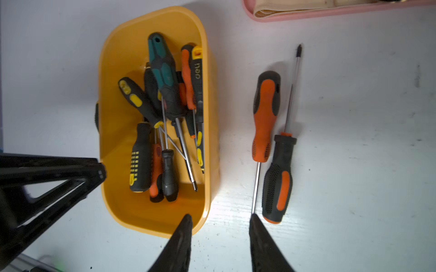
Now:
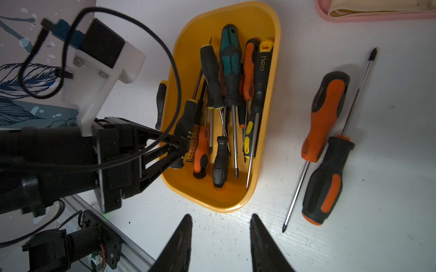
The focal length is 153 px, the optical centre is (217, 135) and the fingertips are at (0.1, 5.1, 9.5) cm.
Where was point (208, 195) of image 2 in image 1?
[167, 220]
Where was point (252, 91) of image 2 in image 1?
[195, 100]
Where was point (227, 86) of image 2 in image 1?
[165, 99]
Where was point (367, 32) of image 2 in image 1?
[290, 30]
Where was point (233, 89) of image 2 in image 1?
[171, 102]
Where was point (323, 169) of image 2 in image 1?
[273, 168]
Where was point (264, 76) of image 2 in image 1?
[201, 84]
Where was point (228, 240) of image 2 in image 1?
[201, 258]
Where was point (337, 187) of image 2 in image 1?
[287, 183]
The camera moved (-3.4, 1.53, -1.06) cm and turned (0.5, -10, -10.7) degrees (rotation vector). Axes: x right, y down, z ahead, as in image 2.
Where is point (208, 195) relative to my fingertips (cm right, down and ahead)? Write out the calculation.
Match in image 1: (167, 220)
Lens distortion: small
Without the rotation = (167, 220) rotated by (-0.5, 10, 10.7) degrees = (181, 210)
Shift in x = 181 - 208 = -27 px
Pixels from centre = 181 - 217 = -36 px
Depth = (focal length × move right - pixels from centre × move ahead) / shift = (153 × (-3.4) - (-36) × (-1.06)) / (-27) = (-520.2 - 38.16) / (-27) = -558.36 / (-27) = 20.7 cm
Right of the camera ≈ -1.3 cm
Down from the camera ≈ 7.6 cm
From the fingertips = (right, down, depth) - fingertips = (-1.3, 7.6, 20.7) - (0.1, 5.1, 9.5) = (-1.4, 2.5, 11.2) cm
Between the fingers? no
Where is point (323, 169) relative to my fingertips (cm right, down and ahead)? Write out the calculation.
Match in image 1: (273, 168)
Lens distortion: small
Without the rotation = (273, 168) rotated by (-0.5, 10, 10.7) degrees = (298, 185)
Shift in x = 298 - 323 = -25 px
Pixels from centre = 298 - 217 = 81 px
Depth = (focal length × move right - pixels from centre × move ahead) / shift = (153 × (-3.4) - 81 × (-1.06)) / (-25) = (-520.2 - (-85.86)) / (-25) = -434.34 / (-25) = 17.4 cm
Right of the camera ≈ 12.0 cm
Down from the camera ≈ 3.7 cm
From the fingertips = (right, down, depth) - fingertips = (12.0, 3.7, 17.4) - (0.1, 5.1, 9.5) = (11.9, -1.4, 7.9) cm
Between the fingers? no
